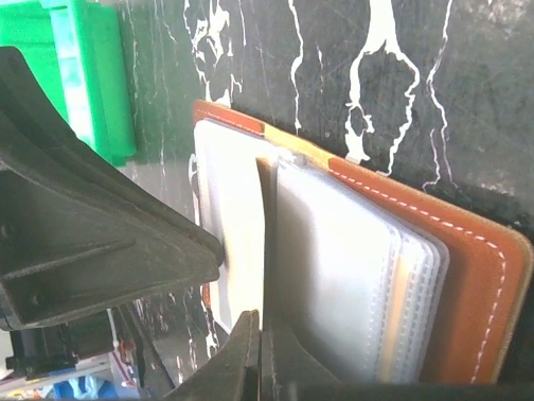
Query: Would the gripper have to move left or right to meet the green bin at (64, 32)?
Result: Left
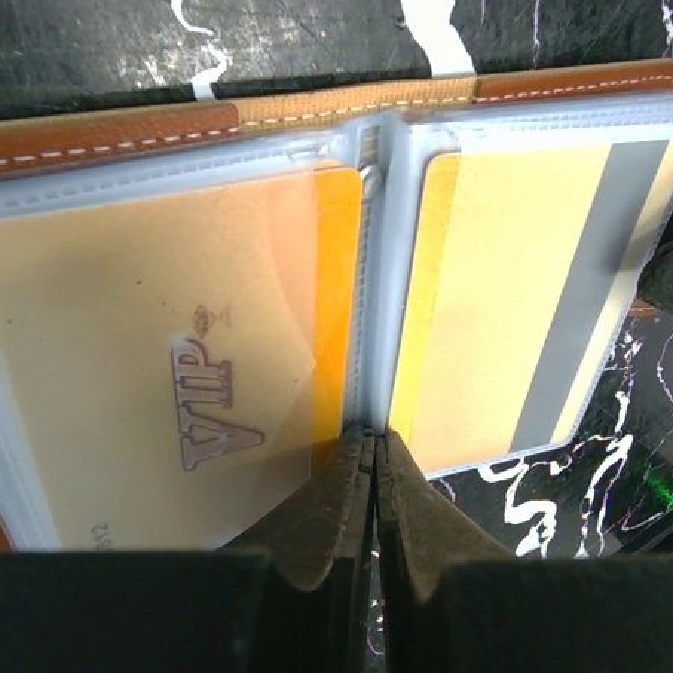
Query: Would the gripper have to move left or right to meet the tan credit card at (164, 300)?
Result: Left
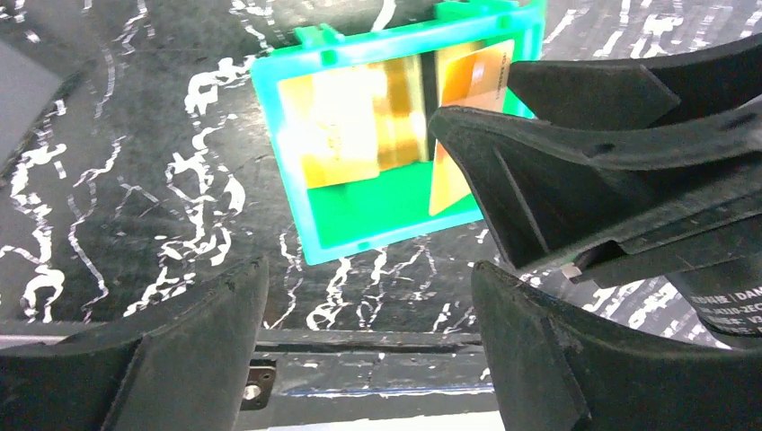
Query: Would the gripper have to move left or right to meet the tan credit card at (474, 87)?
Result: Right
